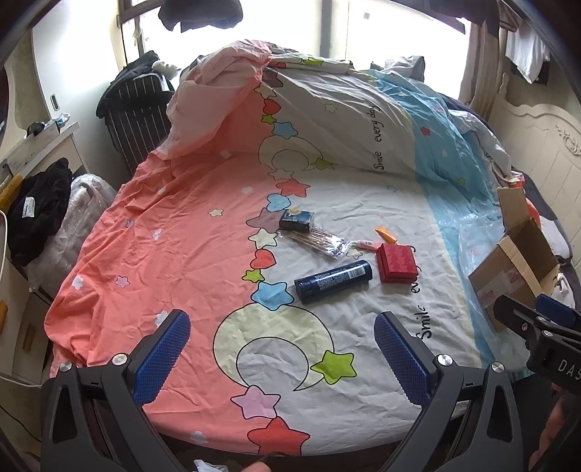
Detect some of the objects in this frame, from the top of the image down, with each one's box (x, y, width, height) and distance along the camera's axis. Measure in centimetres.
1. small dark blue box: [279, 209, 35, 23], 44.1 cm
2. clear plastic bag: [283, 227, 71, 32], 41.5 cm
3. orange tube: [375, 227, 23, 17], 45.3 cm
4. red box: [376, 243, 42, 41], 37.2 cm
5. dark blue bottle: [294, 260, 79, 44], 34.9 cm

